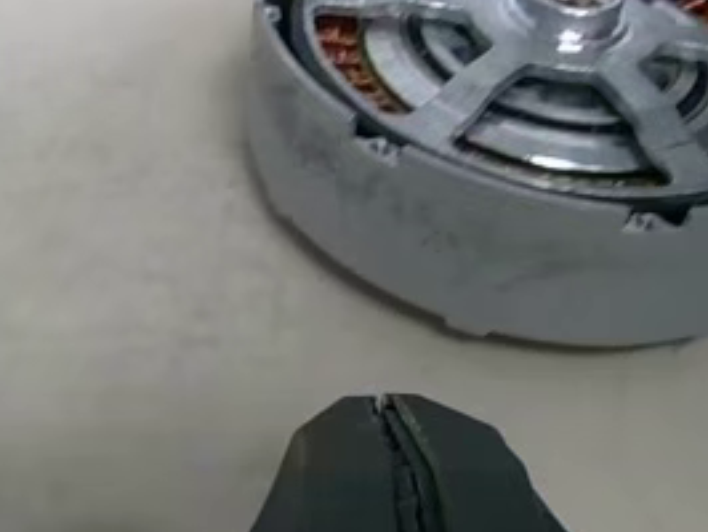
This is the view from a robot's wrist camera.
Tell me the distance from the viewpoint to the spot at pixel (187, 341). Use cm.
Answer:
Looks like 14.2 cm.
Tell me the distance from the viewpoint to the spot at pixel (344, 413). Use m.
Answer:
Roughly 0.091 m.
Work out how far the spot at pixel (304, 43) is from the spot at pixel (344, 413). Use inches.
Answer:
3.2 in or so.
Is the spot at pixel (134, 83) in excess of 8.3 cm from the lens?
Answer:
yes
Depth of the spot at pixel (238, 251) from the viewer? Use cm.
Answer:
Its depth is about 15.6 cm.
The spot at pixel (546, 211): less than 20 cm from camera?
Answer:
yes
